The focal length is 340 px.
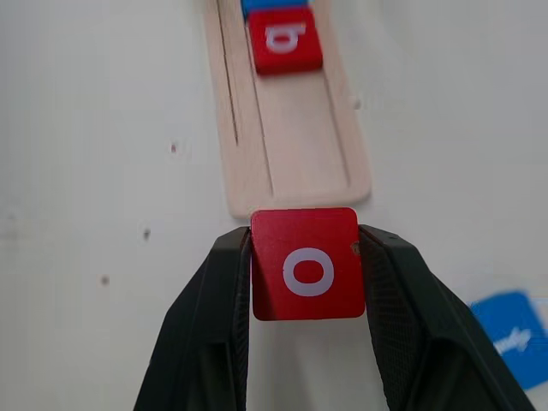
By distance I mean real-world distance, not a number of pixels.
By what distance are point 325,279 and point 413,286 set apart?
0.094 ft

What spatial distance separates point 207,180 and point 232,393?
8.8cm

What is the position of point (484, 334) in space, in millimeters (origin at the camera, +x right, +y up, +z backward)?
(39, -23, -61)

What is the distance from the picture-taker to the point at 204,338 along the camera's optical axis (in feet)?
0.197

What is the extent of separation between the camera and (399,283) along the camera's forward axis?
0.069 metres

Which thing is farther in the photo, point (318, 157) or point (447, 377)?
point (318, 157)

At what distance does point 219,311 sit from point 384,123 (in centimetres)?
11.5

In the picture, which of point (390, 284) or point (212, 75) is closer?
point (390, 284)

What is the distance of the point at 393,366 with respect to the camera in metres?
0.072

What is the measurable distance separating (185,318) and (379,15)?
161mm

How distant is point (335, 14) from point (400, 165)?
0.079m

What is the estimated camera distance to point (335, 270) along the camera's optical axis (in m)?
0.093

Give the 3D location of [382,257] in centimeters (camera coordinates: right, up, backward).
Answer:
(2.6, -1.2, -7.9)

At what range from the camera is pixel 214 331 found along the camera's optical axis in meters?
0.061

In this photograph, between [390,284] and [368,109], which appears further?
[368,109]

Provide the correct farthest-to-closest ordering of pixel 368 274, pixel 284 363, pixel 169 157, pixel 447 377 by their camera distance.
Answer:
pixel 169 157
pixel 284 363
pixel 368 274
pixel 447 377

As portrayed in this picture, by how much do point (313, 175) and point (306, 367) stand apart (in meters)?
0.071

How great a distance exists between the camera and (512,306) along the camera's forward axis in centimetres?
11.7

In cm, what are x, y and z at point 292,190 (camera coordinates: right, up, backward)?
(0.9, 0.6, -13.5)

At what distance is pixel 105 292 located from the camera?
0.409 feet

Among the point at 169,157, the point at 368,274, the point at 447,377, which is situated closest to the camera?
the point at 447,377

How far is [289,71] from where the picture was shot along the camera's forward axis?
14.7 centimetres

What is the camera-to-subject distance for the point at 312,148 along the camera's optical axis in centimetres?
14.1
